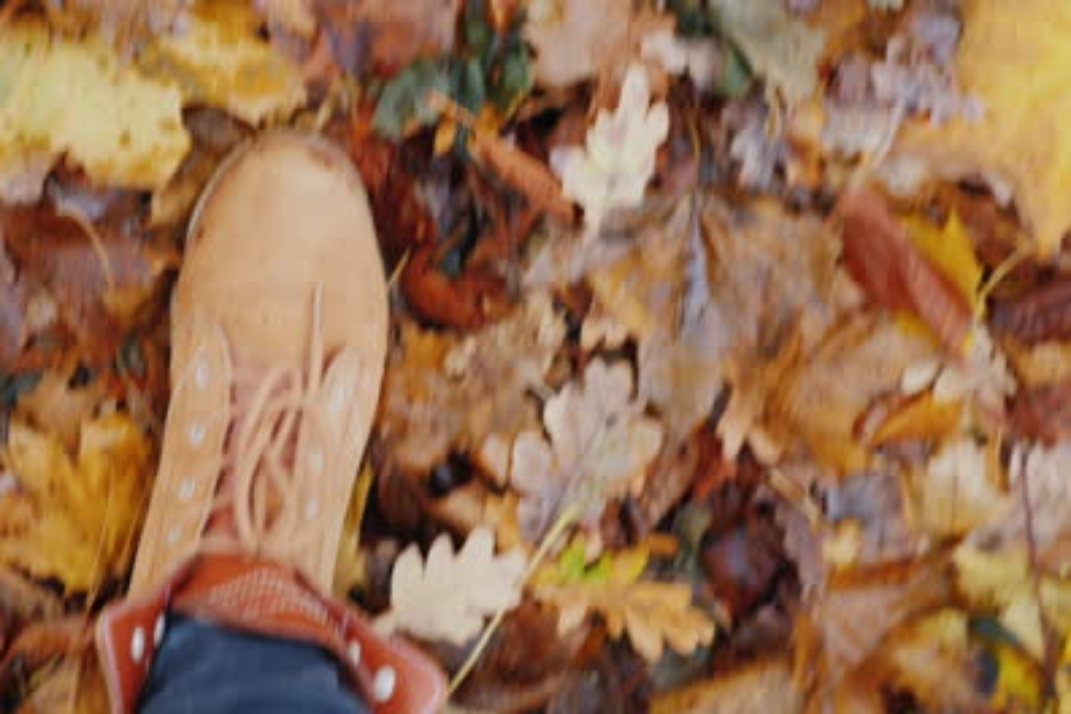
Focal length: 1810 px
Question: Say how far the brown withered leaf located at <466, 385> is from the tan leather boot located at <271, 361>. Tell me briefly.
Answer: Around 10.4 cm.

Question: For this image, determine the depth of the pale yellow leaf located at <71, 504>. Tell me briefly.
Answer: 92.2 cm.

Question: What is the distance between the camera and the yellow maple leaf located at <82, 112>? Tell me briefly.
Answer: It's about 92.8 cm away.

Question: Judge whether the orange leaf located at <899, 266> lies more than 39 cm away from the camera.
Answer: Yes

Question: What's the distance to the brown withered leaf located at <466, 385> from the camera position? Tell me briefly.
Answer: The camera is 94.3 cm from the brown withered leaf located at <466, 385>.

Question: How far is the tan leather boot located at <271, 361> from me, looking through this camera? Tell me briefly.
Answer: The tan leather boot located at <271, 361> sits about 95.8 cm away.

